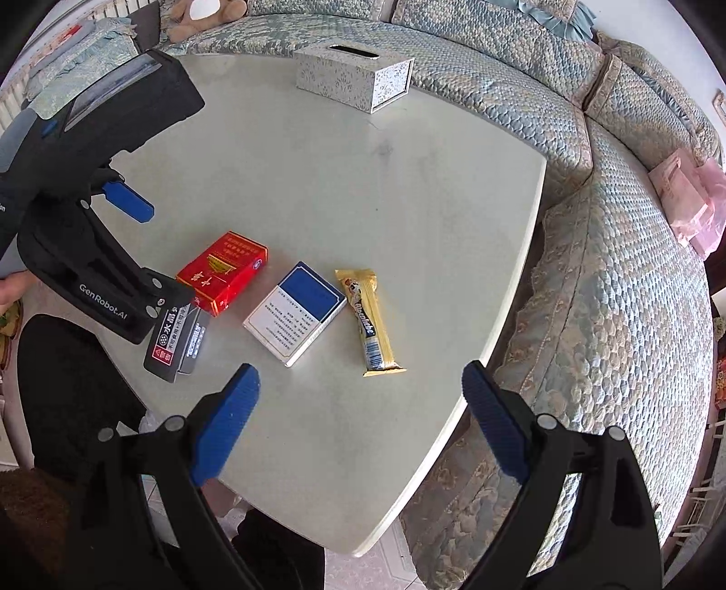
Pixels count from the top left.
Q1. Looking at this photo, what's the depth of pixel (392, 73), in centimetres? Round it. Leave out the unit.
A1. 35

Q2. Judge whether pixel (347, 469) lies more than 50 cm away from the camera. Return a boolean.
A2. false

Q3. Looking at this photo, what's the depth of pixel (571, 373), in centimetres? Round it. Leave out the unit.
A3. 33

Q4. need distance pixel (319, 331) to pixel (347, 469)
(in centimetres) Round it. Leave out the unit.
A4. 13

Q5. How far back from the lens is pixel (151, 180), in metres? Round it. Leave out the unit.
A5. 0.33

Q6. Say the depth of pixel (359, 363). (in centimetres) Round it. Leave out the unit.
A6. 26

